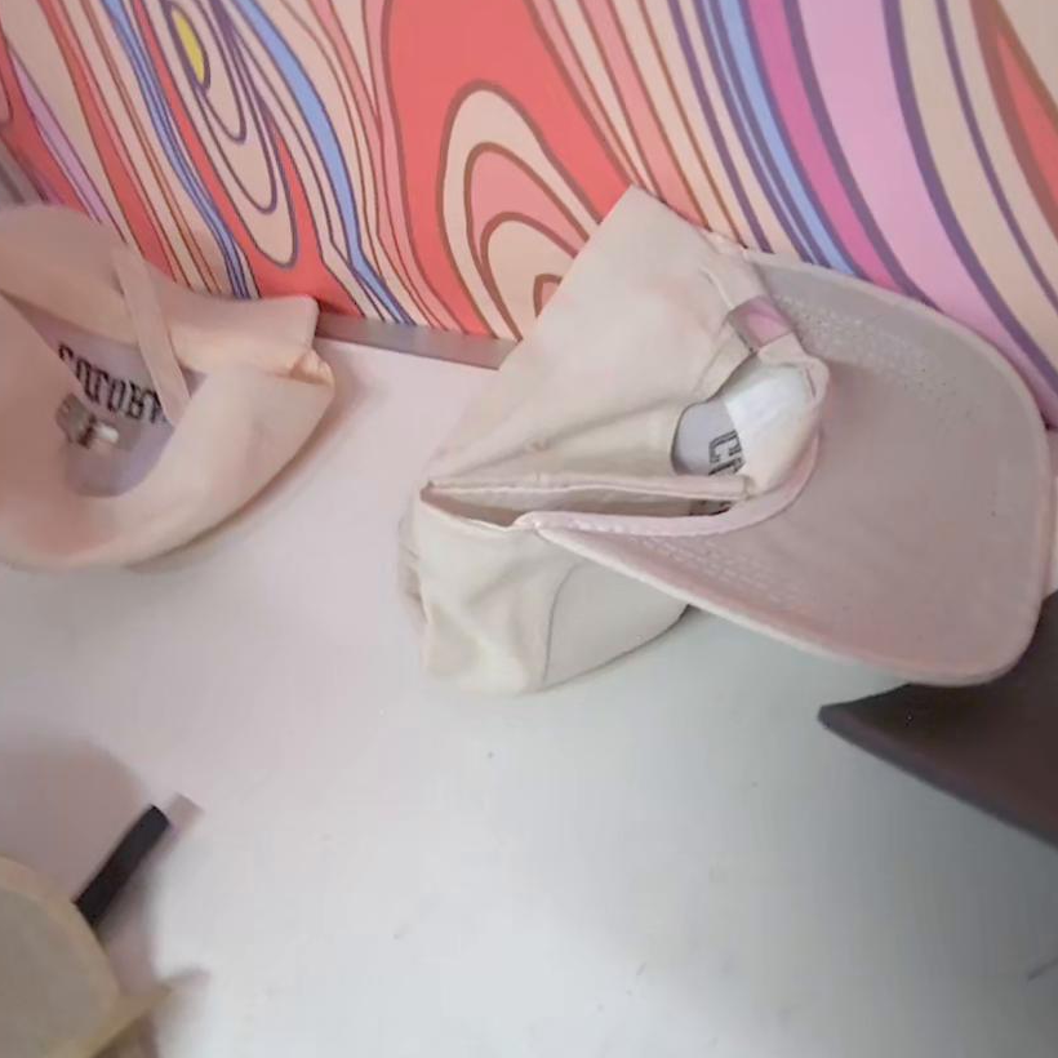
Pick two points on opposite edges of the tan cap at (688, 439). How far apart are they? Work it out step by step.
Actual span ≈ 22.6 cm
Endpoints: (445, 443), (1044, 434)
Span in pixels = sqrt((1044 - 445)^2 + (443 - 434)^2) = 599 px
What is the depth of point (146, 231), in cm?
61.3
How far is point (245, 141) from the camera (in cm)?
48.6
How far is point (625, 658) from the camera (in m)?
0.314
